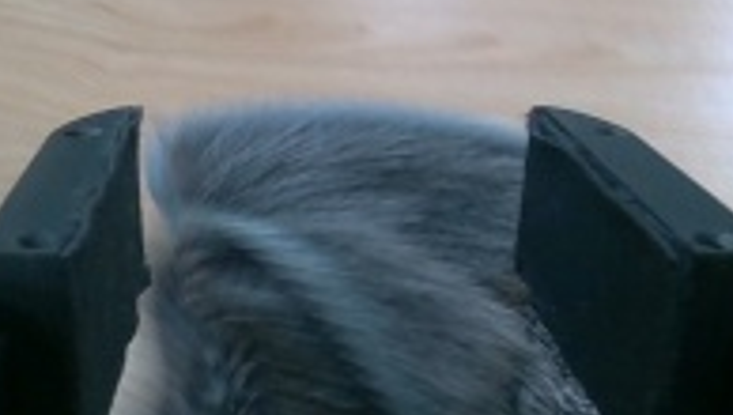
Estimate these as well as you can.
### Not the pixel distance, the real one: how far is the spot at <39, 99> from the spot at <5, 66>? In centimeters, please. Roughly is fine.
4 centimeters

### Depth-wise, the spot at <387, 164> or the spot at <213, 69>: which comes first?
the spot at <387, 164>

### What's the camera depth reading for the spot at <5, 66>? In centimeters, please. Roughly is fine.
33 centimeters

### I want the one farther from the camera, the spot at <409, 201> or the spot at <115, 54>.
the spot at <115, 54>

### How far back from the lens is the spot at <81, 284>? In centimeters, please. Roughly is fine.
7 centimeters

